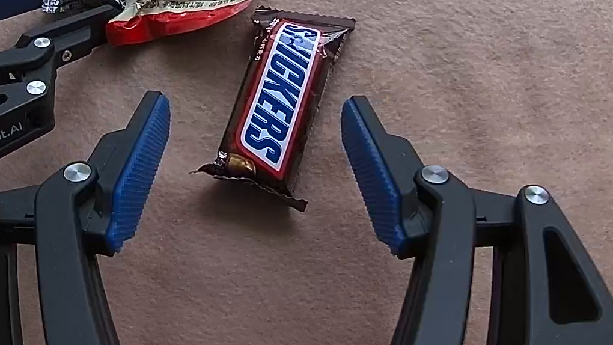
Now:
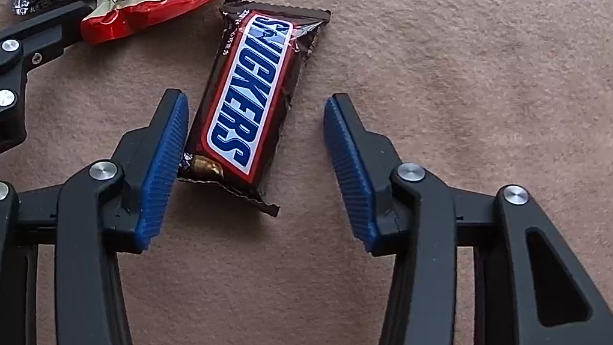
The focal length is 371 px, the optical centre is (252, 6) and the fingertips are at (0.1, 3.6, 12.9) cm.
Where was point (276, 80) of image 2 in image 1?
[305, 84]
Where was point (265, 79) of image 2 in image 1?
[295, 82]
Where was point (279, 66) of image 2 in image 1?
[308, 71]
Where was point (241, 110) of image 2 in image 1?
[273, 112]
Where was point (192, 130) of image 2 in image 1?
[226, 131]
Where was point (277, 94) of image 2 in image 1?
[306, 97]
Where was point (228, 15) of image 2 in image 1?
[259, 23]
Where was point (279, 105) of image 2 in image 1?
[307, 107]
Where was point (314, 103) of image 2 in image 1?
[340, 106]
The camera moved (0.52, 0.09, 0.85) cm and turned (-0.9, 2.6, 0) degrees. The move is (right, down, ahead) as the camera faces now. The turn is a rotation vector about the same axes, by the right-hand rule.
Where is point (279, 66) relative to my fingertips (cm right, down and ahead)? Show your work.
Same point in image 1: (308, 71)
Lens distortion: too large to triangulate
Estimated depth ≈ 12.0 cm
Right of the camera = (x − centre x) × depth / focal length = (279 − 252) × 12.0 / 371 = 0.9 cm
Down from the camera = (y − centre y) × depth / focal length = (66 − 6) × 12.0 / 371 = 1.9 cm
From the fingertips = (right, down, depth) − fingertips = (0.9, 1.9, 12.0) − (0.1, 3.6, 12.9) = (0.8, -1.7, -0.9) cm
Between the fingers? no
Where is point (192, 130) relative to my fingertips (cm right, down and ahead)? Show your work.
Same point in image 1: (226, 131)
Lens distortion: too large to triangulate
Estimated depth ≈ 11.3 cm
Right of the camera ≈ -1.9 cm
Down from the camera ≈ 4.0 cm
From the fingertips = (right, down, depth) − fingertips = (-1.9, 4.0, 11.3) − (0.1, 3.6, 12.9) = (-2.0, 0.4, -1.6) cm
Between the fingers? maybe
